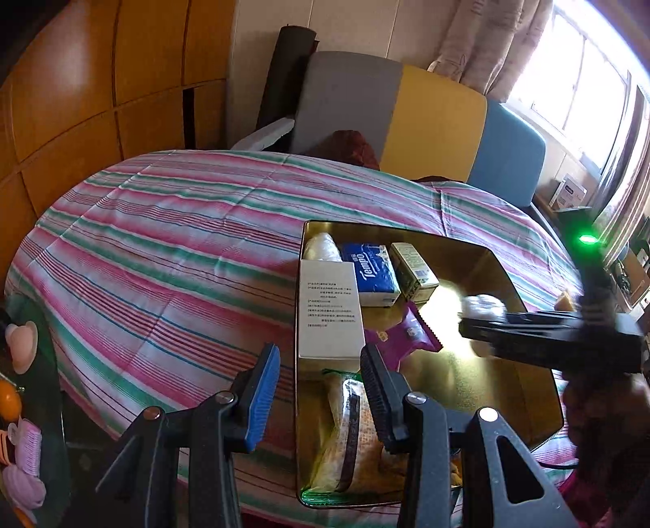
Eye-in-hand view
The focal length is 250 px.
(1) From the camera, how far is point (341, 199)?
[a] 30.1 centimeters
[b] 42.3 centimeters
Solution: b
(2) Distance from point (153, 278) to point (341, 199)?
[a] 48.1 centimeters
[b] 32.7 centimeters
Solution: b
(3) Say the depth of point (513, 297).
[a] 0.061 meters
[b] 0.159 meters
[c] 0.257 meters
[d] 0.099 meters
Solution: c
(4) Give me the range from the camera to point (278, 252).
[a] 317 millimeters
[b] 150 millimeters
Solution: a
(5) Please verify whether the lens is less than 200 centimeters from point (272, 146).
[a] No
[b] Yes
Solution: b
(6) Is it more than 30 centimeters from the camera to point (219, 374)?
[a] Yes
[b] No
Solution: b
